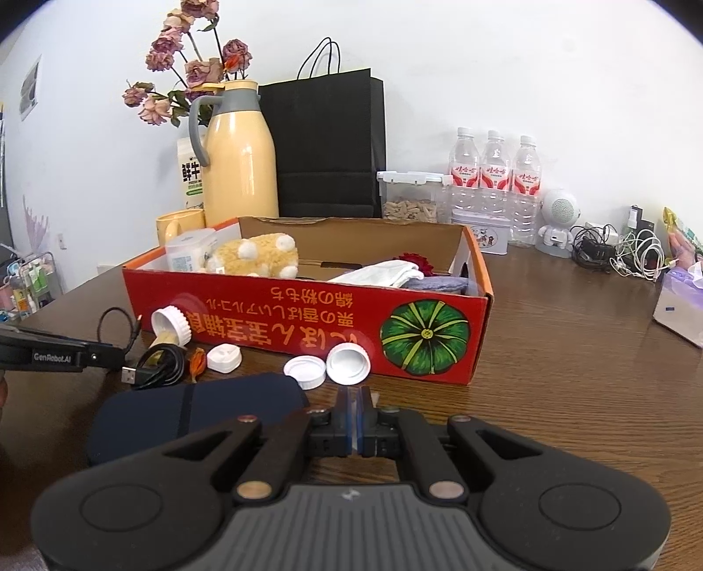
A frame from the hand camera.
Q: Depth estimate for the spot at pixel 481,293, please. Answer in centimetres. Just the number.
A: 20.4
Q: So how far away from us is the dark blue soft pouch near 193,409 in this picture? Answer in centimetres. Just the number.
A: 16.7
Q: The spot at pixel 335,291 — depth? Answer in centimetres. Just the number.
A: 21.2
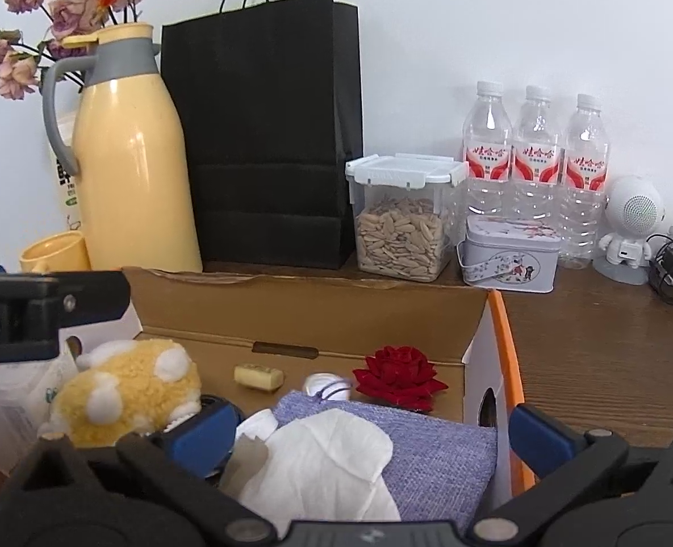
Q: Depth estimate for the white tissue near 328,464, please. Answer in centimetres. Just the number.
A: 16.8
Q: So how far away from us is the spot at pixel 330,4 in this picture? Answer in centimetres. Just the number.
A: 38.3
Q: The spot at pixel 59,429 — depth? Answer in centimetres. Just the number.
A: 18.2
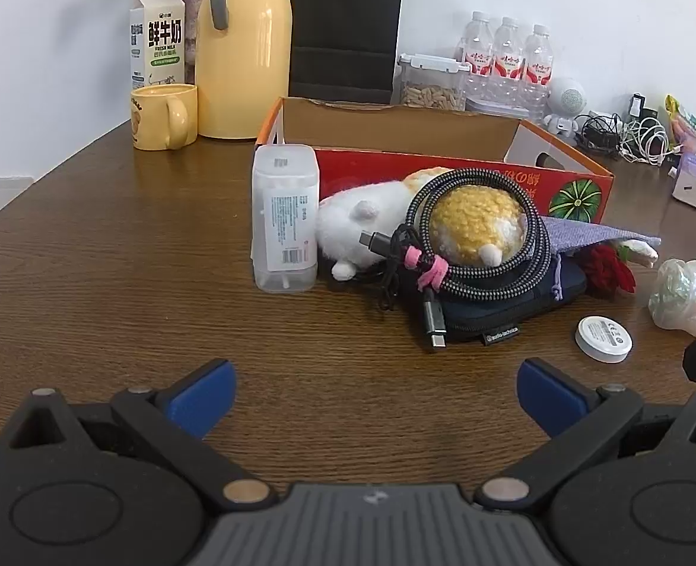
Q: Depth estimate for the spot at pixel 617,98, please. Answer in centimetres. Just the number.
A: 78.8
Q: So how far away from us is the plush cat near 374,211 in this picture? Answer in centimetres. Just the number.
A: 26.8
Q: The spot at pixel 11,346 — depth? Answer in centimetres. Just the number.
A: 22.0
